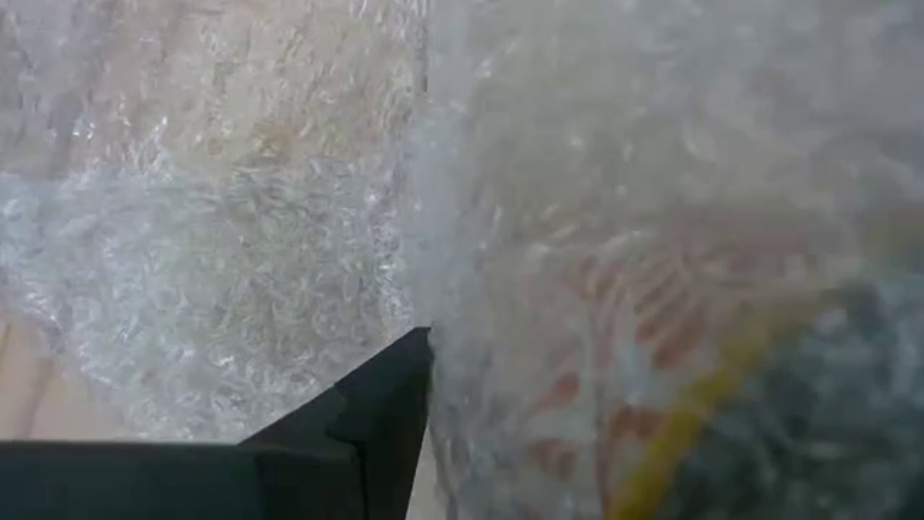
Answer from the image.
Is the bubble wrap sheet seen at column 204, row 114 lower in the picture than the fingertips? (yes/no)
no
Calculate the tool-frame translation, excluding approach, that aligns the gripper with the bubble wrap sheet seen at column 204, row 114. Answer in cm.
7.9 to the left, then 4.9 up
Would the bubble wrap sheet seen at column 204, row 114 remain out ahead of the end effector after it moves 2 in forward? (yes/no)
no
